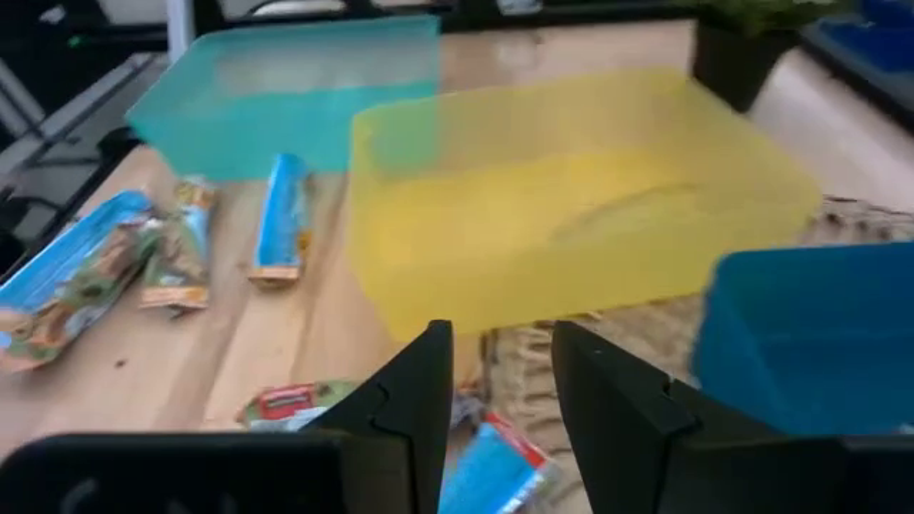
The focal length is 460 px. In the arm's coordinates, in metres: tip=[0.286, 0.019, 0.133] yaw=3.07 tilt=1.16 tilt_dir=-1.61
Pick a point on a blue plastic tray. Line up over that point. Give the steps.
Blue plastic tray: pixel (804, 357)
Spot straight below the gripper: (506, 502)
Gap right in the picture ≈ 0.165 m
Gap up in the picture ≈ 0.075 m
Picture right, in the arm's axes = (cos(yaw), sin(yaw)) = (cos(3.07), sin(3.07)) = (-0.997, 0.072)
Picture up, in the arm's axes = (-sin(yaw), cos(yaw)) = (-0.072, -0.997)
Move = gap right · picture right + gap up · picture up = 0.165 · (-0.997, 0.072) + 0.075 · (-0.072, -0.997) = (-0.170, -0.063) m
Target = tip + move = (0.286, 0.019) + (-0.170, -0.063) = (0.116, -0.044) m
Distance to move = √((-0.170)² + (-0.063)²) = 0.181 m
Already lined up (within 0.02 m)? 0.181 ≥ 0.02, so no
